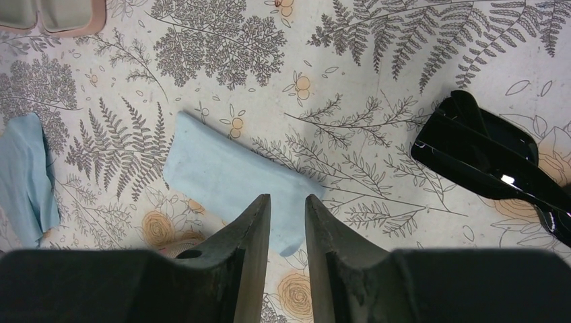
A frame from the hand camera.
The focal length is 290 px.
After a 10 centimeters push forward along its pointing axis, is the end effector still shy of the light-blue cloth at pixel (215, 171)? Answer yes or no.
No.
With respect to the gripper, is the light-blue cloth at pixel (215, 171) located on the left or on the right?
Left.
